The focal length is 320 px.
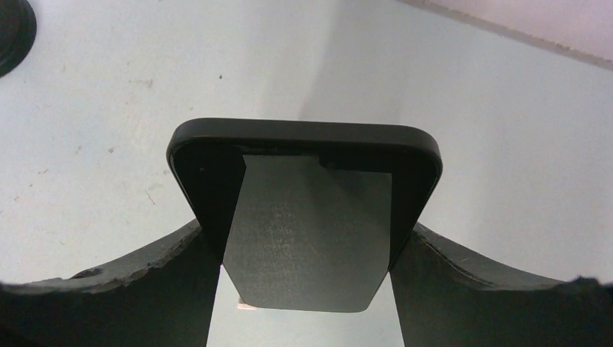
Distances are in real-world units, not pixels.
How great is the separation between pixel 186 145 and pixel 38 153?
0.961ft

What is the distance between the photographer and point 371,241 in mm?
114

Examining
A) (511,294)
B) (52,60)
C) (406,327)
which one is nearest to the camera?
(511,294)

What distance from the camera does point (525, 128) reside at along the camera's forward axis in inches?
12.84

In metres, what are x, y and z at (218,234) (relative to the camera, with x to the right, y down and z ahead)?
(-0.031, 0.022, 0.114)

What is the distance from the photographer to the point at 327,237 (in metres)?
0.113

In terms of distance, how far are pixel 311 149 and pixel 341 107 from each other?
0.810ft

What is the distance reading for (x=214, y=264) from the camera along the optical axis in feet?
0.417

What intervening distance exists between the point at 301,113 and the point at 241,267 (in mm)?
198

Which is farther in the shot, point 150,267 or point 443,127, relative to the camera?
point 443,127

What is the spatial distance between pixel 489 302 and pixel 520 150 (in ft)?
1.039

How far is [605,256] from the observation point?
0.301 m

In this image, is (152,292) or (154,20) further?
(154,20)

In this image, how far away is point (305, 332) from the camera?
0.267 metres

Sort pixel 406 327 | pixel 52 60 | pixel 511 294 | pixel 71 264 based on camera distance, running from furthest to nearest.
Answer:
pixel 52 60 → pixel 71 264 → pixel 406 327 → pixel 511 294

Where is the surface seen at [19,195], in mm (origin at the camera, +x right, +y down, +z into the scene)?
(-247, 19, 273)

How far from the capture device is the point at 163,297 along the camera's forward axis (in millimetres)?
83

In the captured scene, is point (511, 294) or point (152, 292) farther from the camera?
point (152, 292)

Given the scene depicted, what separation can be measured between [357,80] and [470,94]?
118 millimetres

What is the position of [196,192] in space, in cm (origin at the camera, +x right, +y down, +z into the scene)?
(-3.2, 0.6, 9.3)

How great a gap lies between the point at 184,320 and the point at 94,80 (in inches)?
11.52

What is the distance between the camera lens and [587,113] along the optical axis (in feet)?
1.102

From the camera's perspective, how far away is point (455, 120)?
322 millimetres
